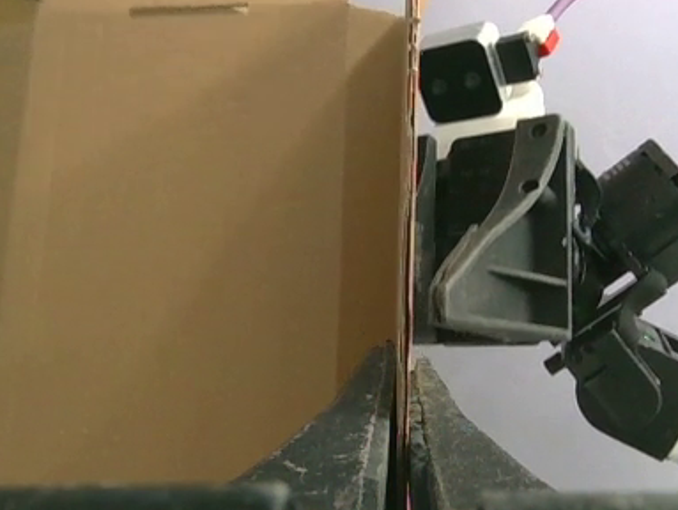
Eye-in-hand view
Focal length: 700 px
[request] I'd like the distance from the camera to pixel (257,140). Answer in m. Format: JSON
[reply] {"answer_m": 0.194}
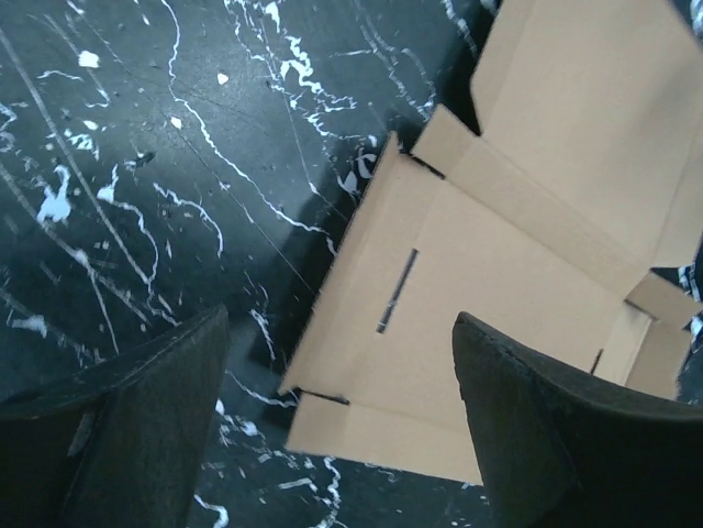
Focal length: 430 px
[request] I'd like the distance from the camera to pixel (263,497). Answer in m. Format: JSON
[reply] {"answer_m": 0.223}
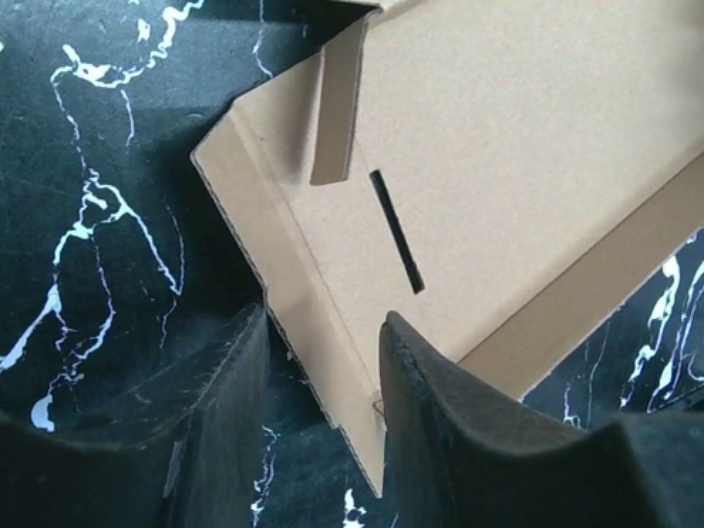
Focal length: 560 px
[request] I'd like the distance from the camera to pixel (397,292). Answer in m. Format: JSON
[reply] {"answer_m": 0.199}
